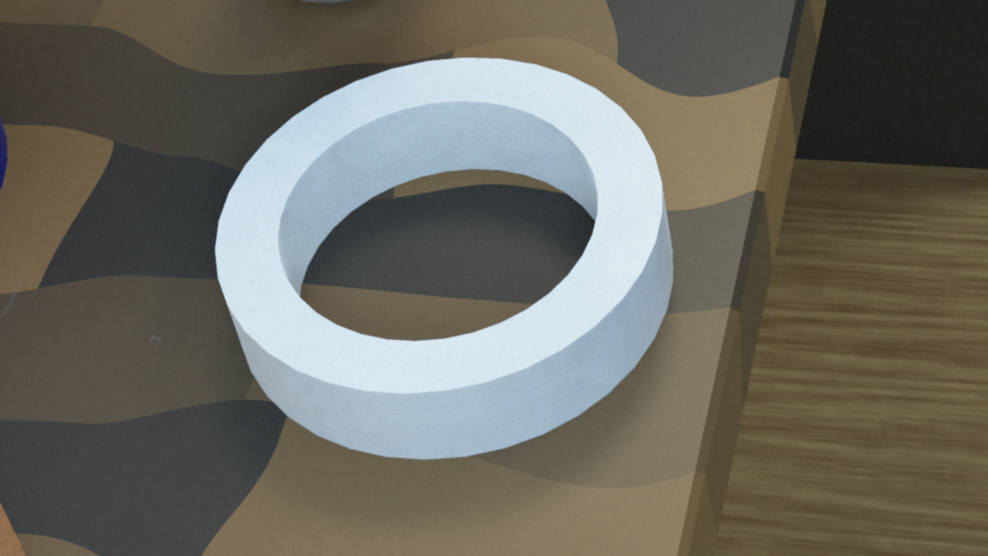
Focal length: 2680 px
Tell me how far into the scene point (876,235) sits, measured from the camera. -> Roughly 1.533 meters.
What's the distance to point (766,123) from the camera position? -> Roughly 0.664 meters.
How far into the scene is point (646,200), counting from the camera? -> Roughly 0.620 meters.
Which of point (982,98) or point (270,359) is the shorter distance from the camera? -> Point (270,359).
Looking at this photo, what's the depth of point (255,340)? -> Roughly 0.611 meters.
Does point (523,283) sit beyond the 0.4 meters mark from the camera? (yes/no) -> Yes.
